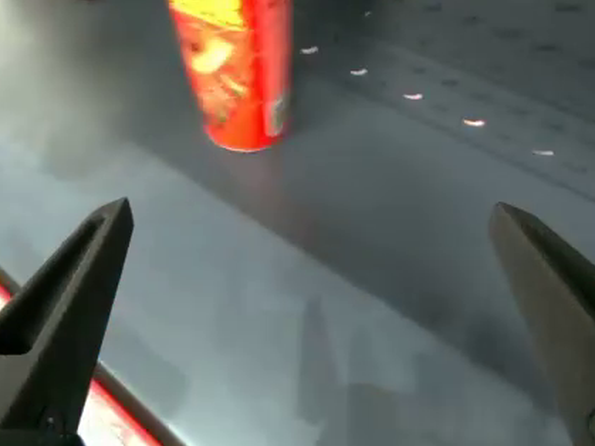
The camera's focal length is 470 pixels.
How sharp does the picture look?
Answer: The picture is rather soft and blurry, especially toward the top.
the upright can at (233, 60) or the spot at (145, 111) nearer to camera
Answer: the upright can at (233, 60)
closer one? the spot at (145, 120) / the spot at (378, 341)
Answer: the spot at (378, 341)
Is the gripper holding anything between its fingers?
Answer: No, nothing.
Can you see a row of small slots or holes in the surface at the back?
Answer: Yes, you can.
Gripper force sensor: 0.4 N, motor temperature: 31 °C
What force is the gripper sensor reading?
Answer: 0.4 N
